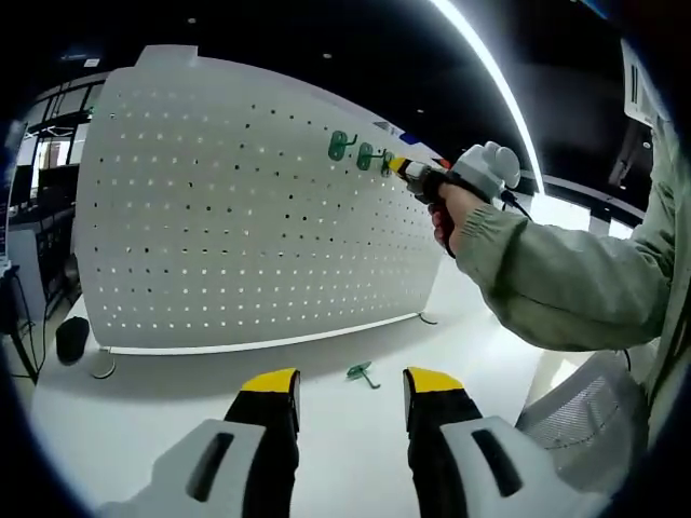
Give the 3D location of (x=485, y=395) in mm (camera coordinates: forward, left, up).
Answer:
(294, -234, -228)

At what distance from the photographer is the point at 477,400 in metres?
0.280

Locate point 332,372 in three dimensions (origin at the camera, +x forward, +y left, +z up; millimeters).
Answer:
(311, 26, -162)

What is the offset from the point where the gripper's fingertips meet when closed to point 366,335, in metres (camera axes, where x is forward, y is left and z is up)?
(0.314, -0.037, -0.092)

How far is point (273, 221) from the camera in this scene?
27.6 centimetres

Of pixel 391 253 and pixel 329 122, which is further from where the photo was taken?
pixel 391 253

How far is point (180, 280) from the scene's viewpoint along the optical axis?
0.223 m

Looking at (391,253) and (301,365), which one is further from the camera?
(391,253)

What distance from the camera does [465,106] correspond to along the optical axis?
230.8 centimetres

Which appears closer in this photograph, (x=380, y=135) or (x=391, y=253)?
(x=380, y=135)

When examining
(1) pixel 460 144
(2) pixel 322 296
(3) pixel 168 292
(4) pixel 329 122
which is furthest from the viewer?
(1) pixel 460 144

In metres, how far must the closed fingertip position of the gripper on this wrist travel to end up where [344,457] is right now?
0.160

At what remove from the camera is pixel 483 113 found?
2.331 meters

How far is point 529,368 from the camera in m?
0.375

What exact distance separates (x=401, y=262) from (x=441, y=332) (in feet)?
0.694

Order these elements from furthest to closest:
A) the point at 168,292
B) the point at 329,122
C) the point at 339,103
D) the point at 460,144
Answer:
the point at 460,144, the point at 339,103, the point at 329,122, the point at 168,292

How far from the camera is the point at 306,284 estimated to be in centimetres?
33.8

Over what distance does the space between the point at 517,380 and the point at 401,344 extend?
0.278 m

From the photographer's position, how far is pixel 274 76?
6.626 feet

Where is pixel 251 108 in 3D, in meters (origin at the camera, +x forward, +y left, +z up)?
(0.204, 0.115, 0.181)

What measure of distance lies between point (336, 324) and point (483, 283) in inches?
10.73

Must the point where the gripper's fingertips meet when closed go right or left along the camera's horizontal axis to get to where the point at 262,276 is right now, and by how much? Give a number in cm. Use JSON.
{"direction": "left", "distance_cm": 11.3}

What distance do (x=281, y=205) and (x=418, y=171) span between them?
0.181m

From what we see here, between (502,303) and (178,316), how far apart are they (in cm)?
37.9

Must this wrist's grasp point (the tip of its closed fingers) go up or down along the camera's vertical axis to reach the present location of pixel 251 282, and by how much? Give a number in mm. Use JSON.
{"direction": "up", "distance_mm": 26}

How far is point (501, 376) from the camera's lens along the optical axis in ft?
1.143

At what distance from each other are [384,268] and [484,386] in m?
0.302
